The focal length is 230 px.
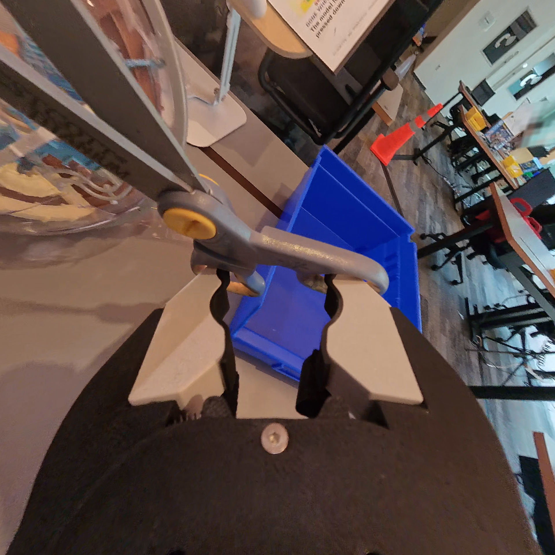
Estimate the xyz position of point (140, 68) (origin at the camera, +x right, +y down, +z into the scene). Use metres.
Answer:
(-0.084, -0.127, 0.142)

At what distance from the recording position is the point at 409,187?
3007 mm

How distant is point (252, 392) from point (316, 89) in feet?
4.454

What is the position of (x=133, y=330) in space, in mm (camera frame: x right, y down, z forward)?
(-136, 50, 219)

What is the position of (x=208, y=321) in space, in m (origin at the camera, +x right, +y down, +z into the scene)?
(-0.025, 0.016, 0.083)

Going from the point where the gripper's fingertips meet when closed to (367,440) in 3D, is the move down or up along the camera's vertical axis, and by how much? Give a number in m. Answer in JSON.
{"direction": "down", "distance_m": 0.049}

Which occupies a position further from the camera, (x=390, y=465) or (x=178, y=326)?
(x=178, y=326)

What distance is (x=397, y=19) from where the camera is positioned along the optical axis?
32.14 inches

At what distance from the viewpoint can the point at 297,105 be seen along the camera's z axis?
3.953 feet

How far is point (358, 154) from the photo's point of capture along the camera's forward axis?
2516 mm

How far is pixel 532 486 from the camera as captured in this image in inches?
33.69

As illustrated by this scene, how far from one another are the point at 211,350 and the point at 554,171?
7718mm

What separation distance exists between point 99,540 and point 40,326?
0.720ft

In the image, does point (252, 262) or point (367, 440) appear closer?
point (367, 440)

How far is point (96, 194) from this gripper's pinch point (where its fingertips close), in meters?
0.153

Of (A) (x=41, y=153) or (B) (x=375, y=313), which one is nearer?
(B) (x=375, y=313)

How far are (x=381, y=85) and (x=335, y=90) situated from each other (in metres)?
0.222

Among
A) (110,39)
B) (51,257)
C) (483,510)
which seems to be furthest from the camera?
(51,257)

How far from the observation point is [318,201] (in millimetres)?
400

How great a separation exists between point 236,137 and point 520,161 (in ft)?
20.615

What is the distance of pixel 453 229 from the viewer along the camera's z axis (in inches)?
130.72

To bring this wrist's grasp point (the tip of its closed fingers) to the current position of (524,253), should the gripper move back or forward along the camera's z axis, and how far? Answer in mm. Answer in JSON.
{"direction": "forward", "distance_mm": 1294}

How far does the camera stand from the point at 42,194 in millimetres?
163

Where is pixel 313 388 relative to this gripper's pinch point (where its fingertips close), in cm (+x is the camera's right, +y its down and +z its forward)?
(1.2, 5.4, -7.0)

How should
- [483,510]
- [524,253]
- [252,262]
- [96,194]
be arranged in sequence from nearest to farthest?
[483,510], [252,262], [96,194], [524,253]

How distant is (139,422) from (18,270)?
229 millimetres

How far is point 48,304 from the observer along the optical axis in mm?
193
